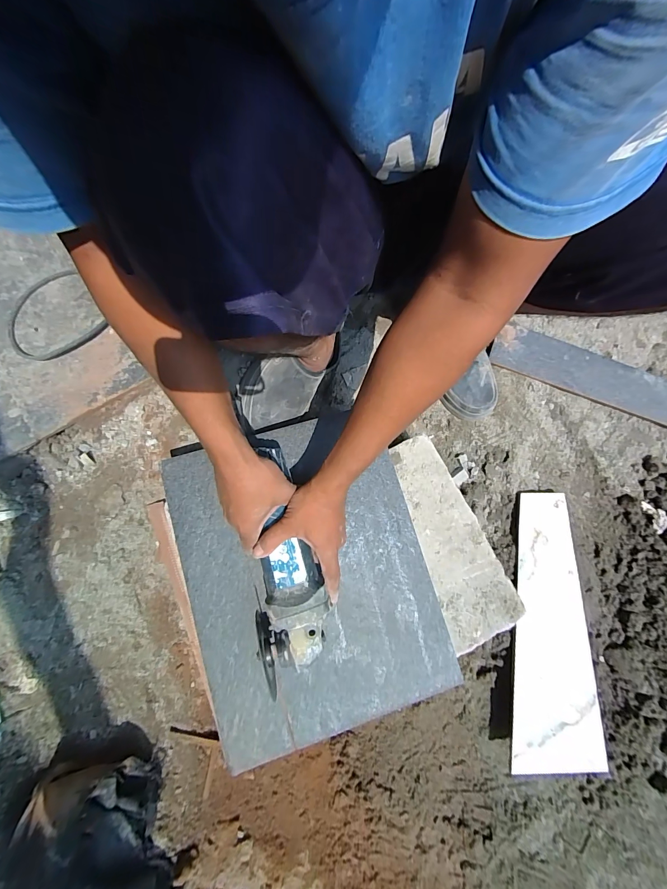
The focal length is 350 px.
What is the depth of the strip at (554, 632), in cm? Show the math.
Edges: (560, 493), (560, 775)
True size ≈ 43.7 cm
Size in pixels = 775 − 493 = 282 px
Depth = focal length × true size / size in pixels = 350 × 43.7 / 282 = 54.2 cm
